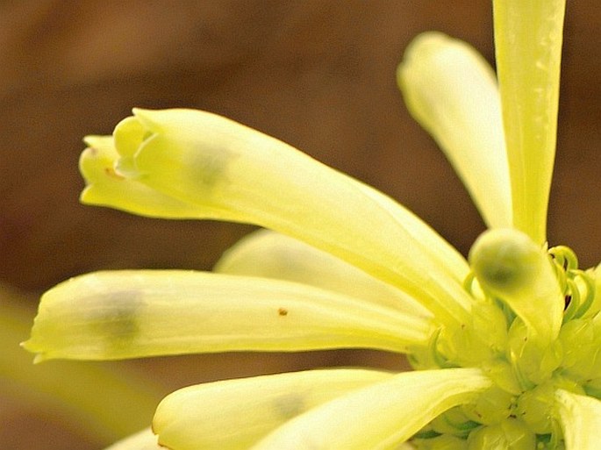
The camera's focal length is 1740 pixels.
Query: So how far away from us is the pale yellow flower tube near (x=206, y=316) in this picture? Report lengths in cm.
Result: 12.2 centimeters
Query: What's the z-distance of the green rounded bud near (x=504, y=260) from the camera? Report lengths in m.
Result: 0.102 meters
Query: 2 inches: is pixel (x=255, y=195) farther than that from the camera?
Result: Yes
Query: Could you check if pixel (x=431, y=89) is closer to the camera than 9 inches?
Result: Yes
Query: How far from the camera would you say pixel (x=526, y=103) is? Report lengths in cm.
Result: 12.2 centimeters
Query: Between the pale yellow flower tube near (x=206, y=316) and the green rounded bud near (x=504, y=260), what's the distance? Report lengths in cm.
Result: 2.7 centimeters
